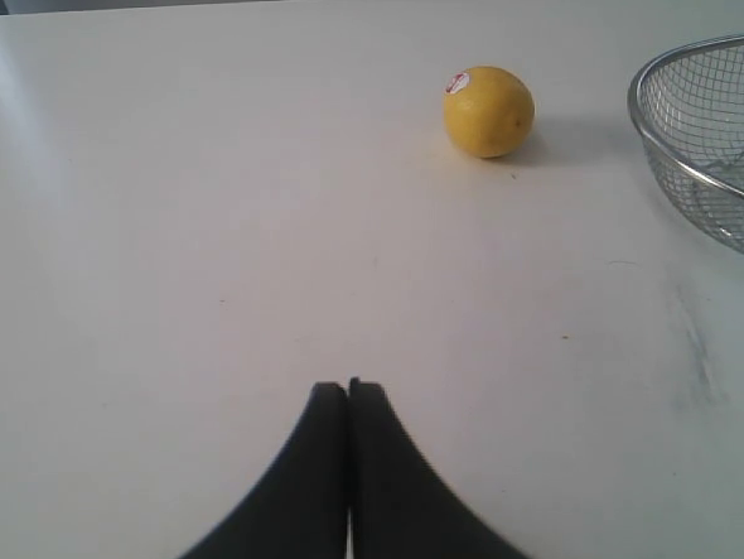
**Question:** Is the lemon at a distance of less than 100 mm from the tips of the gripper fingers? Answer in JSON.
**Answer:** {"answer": false}

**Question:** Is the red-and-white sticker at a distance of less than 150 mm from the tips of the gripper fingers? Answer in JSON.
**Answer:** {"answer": false}

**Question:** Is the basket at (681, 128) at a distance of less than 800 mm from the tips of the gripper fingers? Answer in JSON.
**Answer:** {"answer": true}

